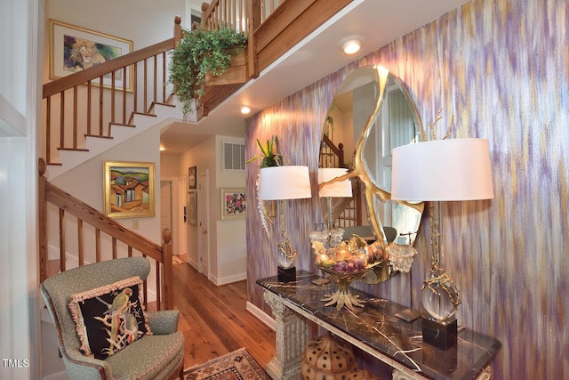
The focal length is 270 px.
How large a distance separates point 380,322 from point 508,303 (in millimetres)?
608

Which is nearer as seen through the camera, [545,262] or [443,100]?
[545,262]

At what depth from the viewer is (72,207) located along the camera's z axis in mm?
2172

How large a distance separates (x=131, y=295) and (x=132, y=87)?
3654mm

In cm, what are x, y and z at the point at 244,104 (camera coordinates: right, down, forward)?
(-44, -93, 295)

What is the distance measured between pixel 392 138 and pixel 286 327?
164cm

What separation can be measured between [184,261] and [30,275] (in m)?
4.68

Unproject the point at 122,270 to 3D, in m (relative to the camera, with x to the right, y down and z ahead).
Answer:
(-1.25, 0.62, 2.07)

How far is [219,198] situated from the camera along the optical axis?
452 centimetres

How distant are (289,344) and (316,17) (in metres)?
2.37

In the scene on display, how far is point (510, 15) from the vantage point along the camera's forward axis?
4.14 feet

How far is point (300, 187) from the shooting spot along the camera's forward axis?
7.18 ft

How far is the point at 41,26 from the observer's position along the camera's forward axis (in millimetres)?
1860

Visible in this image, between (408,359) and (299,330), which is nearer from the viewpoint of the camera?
(408,359)

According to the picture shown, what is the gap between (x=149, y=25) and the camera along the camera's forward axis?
4598mm

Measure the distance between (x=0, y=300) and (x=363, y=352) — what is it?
231cm

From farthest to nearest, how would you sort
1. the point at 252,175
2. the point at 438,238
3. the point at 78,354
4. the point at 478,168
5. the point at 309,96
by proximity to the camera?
the point at 252,175 > the point at 309,96 > the point at 78,354 > the point at 438,238 > the point at 478,168

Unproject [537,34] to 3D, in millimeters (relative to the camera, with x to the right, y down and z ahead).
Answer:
(1114, -685, 1189)

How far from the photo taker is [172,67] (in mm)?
2609

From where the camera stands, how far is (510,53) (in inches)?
49.9

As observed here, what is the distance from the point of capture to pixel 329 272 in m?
1.69

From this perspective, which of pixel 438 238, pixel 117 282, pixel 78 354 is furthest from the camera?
pixel 117 282

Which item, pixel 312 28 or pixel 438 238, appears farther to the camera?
pixel 312 28
